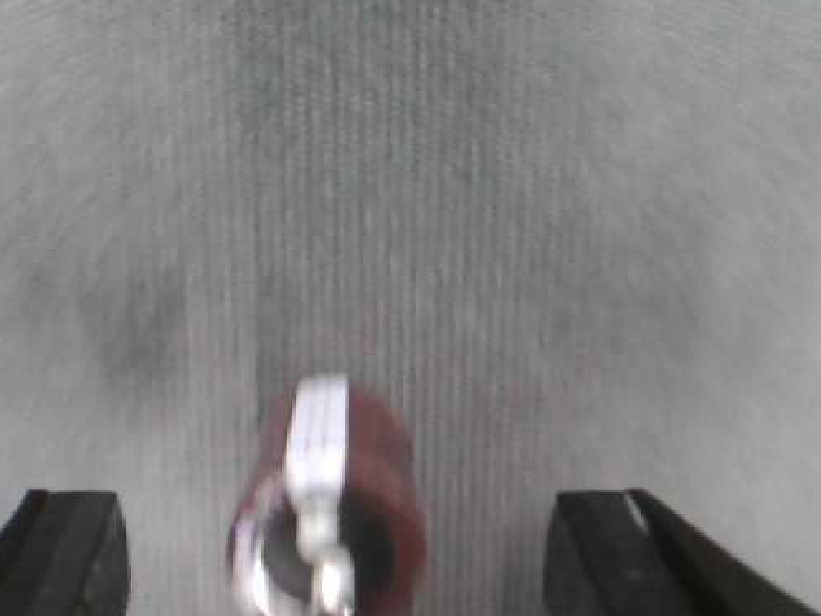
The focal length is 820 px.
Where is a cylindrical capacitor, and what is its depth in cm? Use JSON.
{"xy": [327, 532], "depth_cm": 11.2}
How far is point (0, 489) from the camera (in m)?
0.155
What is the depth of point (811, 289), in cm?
14.3
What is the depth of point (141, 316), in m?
0.147
